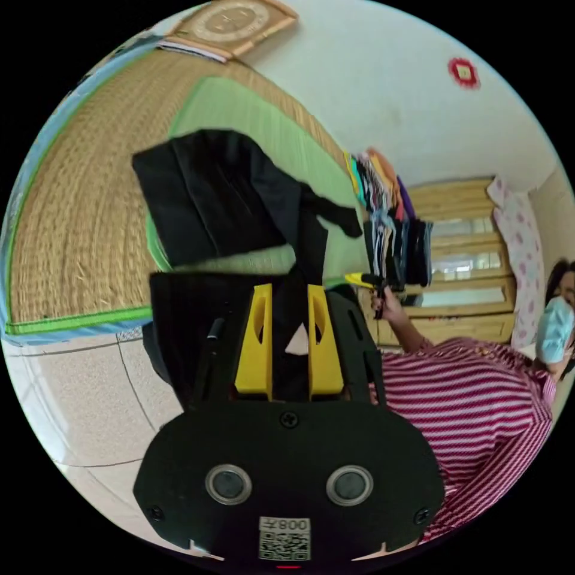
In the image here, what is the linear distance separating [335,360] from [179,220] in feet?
0.756

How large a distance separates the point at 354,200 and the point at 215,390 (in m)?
1.088

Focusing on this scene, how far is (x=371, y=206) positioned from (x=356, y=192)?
0.657 ft

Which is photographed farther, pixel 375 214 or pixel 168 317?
pixel 375 214

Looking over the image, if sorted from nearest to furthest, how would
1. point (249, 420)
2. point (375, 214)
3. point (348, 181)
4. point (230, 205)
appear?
point (249, 420) < point (230, 205) < point (348, 181) < point (375, 214)

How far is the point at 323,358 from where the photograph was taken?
2.88 inches

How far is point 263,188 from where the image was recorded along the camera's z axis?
28.3 centimetres

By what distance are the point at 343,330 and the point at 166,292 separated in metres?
0.189

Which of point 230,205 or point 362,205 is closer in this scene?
point 230,205

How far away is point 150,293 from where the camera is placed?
0.499ft

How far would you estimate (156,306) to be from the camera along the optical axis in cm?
15.2

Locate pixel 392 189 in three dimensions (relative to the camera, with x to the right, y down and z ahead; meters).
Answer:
(0.602, -0.603, 0.770)

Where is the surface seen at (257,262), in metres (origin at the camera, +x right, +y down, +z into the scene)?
(-0.057, -0.054, 0.288)

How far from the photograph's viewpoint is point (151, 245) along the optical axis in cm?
15.7

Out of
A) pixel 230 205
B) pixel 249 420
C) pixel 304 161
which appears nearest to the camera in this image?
pixel 249 420

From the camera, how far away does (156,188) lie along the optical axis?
0.151 m

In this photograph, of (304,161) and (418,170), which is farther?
(418,170)

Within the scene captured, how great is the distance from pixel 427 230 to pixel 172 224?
104.5cm

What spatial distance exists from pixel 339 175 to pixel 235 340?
3.127ft

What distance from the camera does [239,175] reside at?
0.823ft

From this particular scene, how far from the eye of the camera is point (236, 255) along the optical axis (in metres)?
0.257

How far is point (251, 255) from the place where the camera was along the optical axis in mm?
279

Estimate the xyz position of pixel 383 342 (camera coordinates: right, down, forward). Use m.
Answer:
(1.040, 0.558, 1.667)
